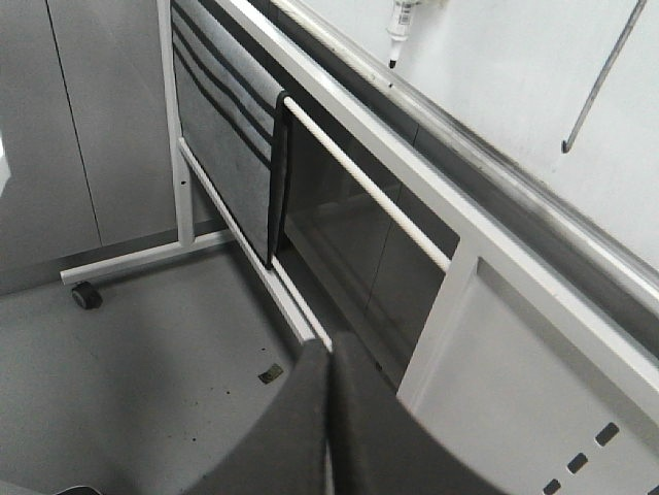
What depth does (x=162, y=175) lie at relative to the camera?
1136 millimetres

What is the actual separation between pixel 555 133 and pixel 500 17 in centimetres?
7.6

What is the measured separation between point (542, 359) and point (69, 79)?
2.972ft

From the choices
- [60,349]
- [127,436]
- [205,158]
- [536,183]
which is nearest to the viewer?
[536,183]

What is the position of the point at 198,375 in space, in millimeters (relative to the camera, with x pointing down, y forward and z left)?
(312, 1136, 304)

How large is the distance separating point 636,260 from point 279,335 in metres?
1.044

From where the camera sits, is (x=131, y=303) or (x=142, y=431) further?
(x=131, y=303)

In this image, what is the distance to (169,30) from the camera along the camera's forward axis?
0.892 m

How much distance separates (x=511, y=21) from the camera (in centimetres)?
29.2

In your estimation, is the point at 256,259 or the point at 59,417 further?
the point at 59,417

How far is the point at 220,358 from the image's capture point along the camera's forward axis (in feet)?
3.861

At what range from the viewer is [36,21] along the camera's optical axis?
81.9 cm

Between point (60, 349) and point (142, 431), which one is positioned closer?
point (142, 431)

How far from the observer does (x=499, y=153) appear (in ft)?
1.067

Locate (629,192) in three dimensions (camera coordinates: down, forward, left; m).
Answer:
(-0.023, 0.260, -0.151)

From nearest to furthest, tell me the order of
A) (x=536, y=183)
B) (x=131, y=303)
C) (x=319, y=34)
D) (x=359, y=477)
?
(x=359, y=477)
(x=536, y=183)
(x=319, y=34)
(x=131, y=303)

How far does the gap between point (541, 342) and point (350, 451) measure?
0.309 m

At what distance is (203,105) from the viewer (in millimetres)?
836

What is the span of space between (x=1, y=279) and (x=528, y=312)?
1209 mm

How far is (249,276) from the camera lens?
1365mm

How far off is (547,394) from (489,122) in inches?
7.53

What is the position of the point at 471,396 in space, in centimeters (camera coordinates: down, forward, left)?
(13.4, 42.7, -11.6)

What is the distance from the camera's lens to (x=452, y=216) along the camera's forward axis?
37.3 centimetres
